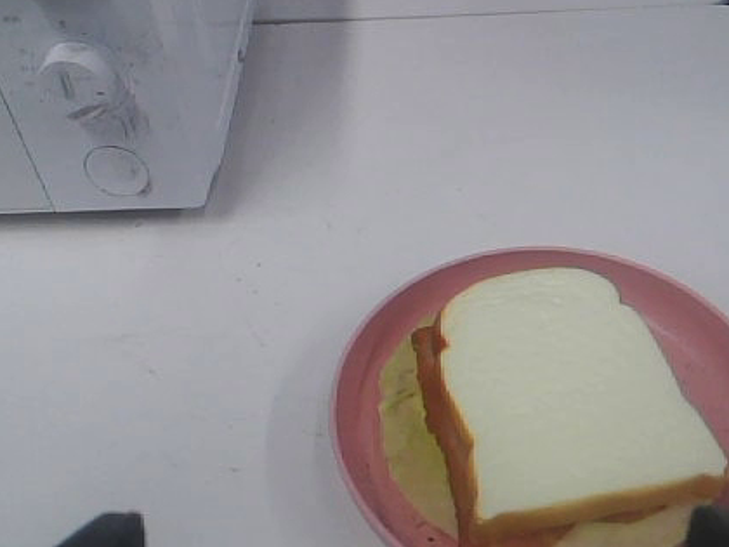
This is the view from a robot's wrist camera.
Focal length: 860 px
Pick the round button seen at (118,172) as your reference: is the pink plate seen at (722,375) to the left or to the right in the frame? right
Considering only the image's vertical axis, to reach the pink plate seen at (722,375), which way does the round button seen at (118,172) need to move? down
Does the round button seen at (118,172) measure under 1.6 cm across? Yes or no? no
